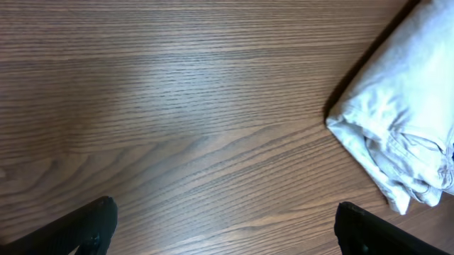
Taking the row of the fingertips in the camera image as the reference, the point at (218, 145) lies above it.
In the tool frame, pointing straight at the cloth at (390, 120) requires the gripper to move down.
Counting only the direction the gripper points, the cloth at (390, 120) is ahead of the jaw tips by 8.3 inches.
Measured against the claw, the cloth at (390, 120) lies right.
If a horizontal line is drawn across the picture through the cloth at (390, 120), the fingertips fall below it.
